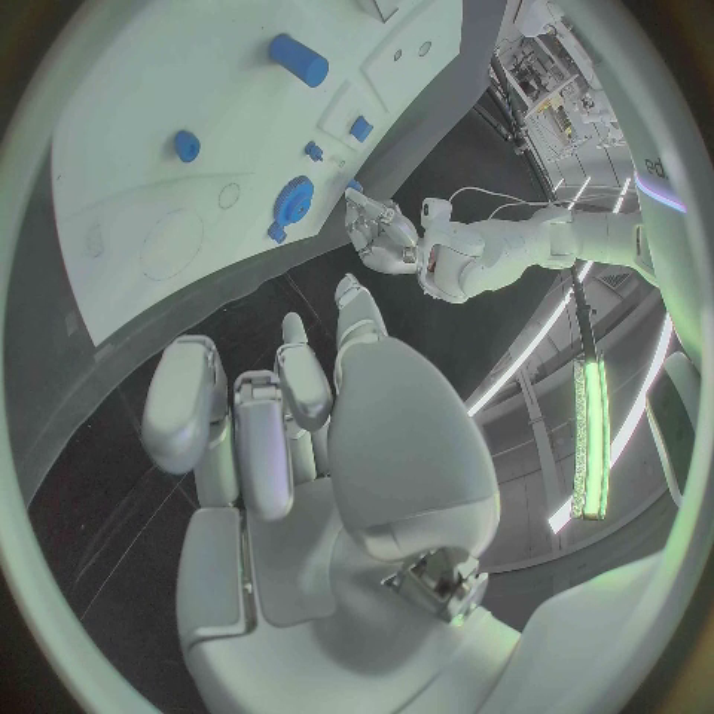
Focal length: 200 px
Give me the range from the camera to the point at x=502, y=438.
206.3 cm
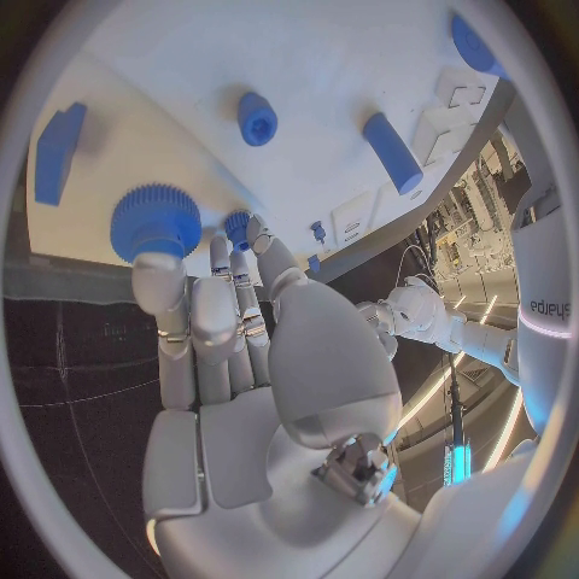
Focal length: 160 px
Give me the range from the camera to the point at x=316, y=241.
24.0 cm
